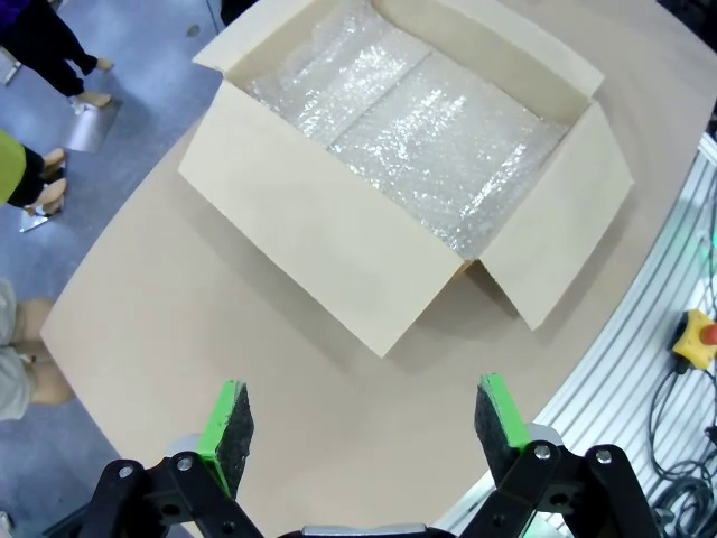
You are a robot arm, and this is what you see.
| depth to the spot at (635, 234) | 45.0 cm |
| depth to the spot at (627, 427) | 53.9 cm |
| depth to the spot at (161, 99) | 157.4 cm |
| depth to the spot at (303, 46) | 48.7 cm |
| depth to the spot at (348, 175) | 39.0 cm |
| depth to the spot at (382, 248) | 39.0 cm |
